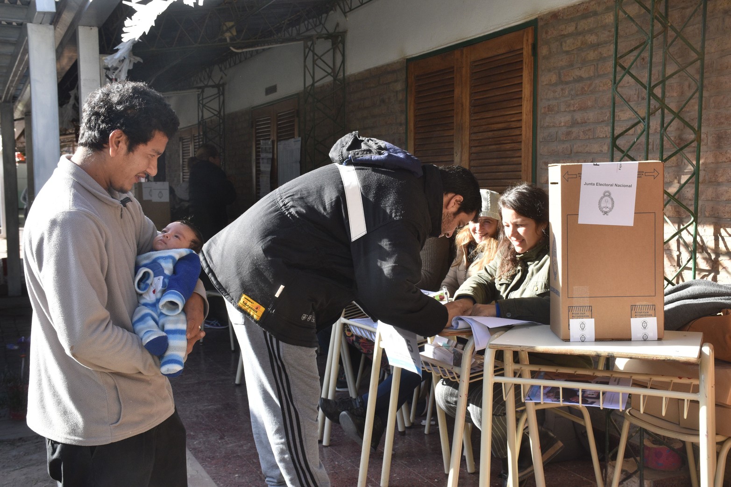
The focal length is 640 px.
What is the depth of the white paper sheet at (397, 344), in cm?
240.2
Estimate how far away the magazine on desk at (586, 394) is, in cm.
215.8
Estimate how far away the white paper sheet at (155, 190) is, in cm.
765.6
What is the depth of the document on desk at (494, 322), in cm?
223.4
